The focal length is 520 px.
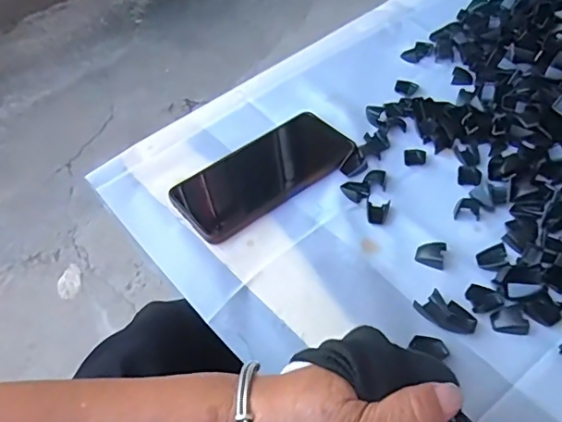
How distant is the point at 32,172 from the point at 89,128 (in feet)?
0.553

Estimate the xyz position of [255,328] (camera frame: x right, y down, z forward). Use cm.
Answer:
(-1.9, 8.9, 39.2)

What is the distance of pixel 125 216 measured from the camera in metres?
0.467

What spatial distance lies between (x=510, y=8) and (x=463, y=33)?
56 mm

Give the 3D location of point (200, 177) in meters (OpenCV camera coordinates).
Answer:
(-0.075, -0.031, 0.481)

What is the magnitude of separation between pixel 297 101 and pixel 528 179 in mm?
233

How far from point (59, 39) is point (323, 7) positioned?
30.84 inches

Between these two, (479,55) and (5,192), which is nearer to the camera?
(479,55)

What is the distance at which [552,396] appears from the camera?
0.331m

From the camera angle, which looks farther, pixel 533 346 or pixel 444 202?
pixel 444 202

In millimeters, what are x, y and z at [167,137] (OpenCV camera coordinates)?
(-115, -75, 530)

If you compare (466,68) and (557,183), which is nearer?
(557,183)

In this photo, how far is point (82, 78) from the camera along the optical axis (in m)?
1.389

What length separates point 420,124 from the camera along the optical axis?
19.81 inches

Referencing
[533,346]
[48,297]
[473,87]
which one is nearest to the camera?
[533,346]

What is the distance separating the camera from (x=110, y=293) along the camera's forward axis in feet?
3.206

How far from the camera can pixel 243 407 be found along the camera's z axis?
0.258 m

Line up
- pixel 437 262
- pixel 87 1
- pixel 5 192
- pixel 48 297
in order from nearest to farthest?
pixel 437 262
pixel 48 297
pixel 5 192
pixel 87 1

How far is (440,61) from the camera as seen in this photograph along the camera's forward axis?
0.575 meters

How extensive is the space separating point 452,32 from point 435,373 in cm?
45.3

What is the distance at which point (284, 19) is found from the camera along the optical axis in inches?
61.23

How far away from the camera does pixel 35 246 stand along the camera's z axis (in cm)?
104.9

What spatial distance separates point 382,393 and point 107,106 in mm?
1211
